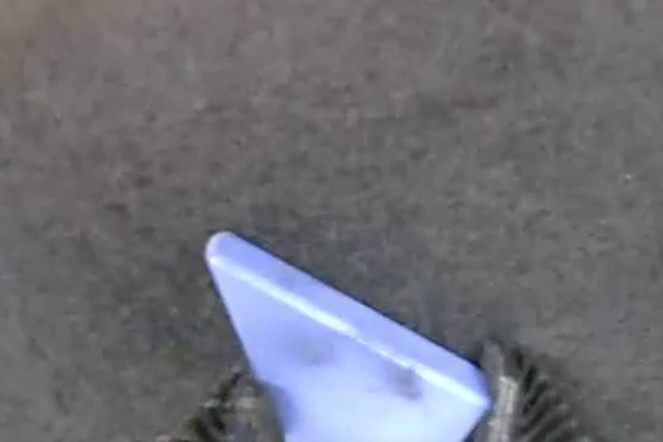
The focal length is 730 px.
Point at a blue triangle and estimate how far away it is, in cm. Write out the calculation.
Pixel: (377, 405)
Endpoints: (276, 408), (428, 342)
Span in the image = sqrt((428 - 276)**2 + (408 - 342)**2) = 166 px
Actual span ~ 2.9 cm
Depth = focal length * actual span / span in the image = 730 * 2.9 / 166 = 12.8 cm
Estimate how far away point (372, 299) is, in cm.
12.5
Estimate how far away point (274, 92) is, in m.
0.11
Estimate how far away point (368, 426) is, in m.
0.13
